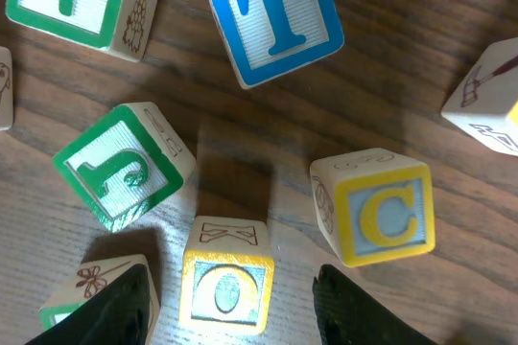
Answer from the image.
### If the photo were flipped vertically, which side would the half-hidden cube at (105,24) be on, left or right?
left

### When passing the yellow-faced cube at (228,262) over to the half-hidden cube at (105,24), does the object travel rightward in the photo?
no

